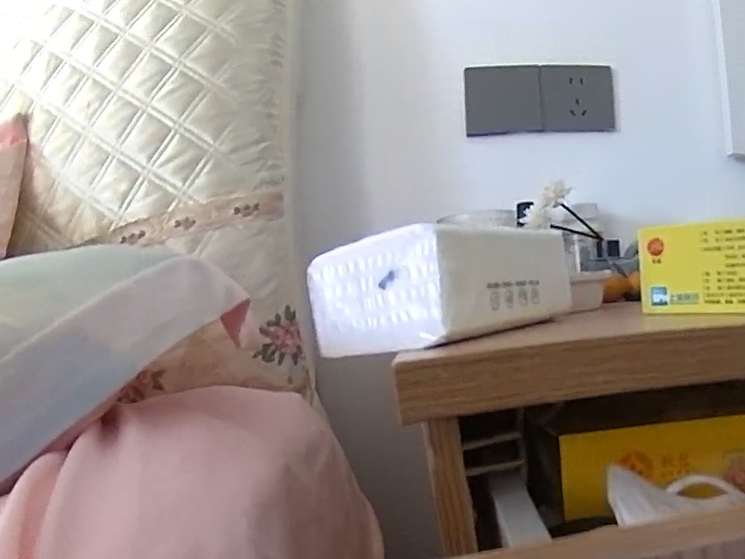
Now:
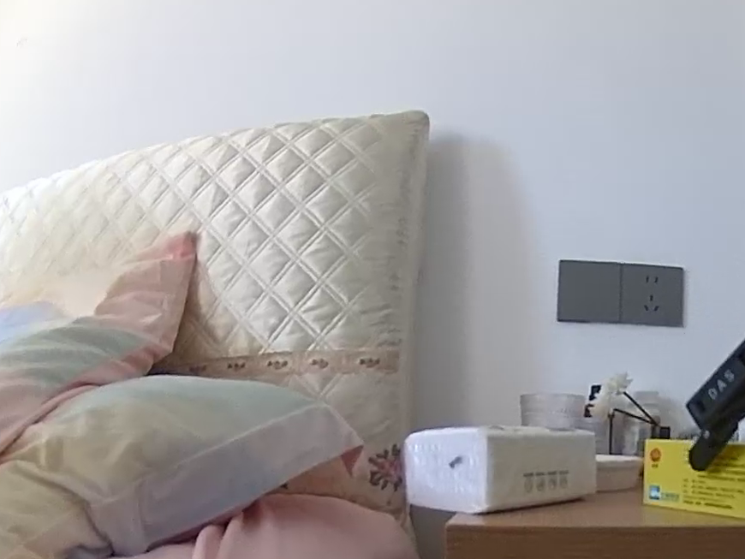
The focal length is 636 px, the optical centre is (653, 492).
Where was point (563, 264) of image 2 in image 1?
[469, 72]
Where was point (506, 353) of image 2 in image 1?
[409, 181]
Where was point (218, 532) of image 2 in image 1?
[58, 459]
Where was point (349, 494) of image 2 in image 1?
[239, 378]
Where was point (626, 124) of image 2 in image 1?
out of view
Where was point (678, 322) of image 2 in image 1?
[610, 126]
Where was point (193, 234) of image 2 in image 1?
[24, 114]
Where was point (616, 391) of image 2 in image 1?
[553, 203]
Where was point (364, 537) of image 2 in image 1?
[266, 425]
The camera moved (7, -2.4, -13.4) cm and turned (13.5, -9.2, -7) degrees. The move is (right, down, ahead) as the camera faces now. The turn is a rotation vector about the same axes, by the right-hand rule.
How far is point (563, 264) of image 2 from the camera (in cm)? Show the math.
Match in image 1: (469, 72)
Lens distortion: too large to triangulate
Estimated depth ≈ 82.4 cm
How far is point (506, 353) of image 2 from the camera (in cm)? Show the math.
Match in image 1: (409, 181)
Lens distortion: too large to triangulate
Estimated depth ≈ 82.4 cm
